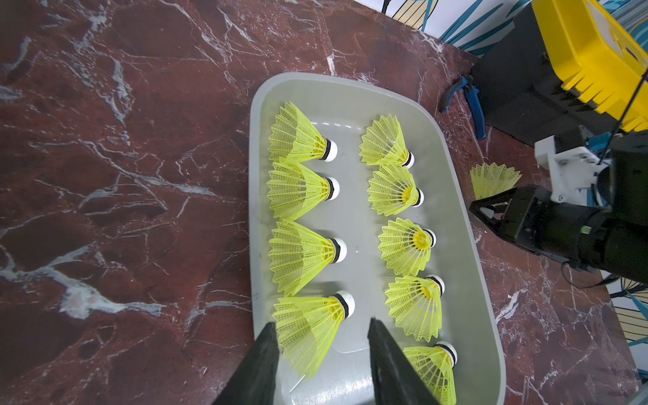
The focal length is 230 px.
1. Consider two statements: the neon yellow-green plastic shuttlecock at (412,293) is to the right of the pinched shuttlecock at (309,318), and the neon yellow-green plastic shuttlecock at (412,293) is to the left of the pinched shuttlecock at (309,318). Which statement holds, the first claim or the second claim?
The first claim.
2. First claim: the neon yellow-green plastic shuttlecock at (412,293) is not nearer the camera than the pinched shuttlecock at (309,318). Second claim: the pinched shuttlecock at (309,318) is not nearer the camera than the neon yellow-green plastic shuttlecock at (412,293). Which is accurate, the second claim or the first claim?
The first claim.
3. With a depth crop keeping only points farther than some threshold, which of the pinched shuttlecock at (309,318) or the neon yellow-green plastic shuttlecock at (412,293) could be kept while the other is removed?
The neon yellow-green plastic shuttlecock.
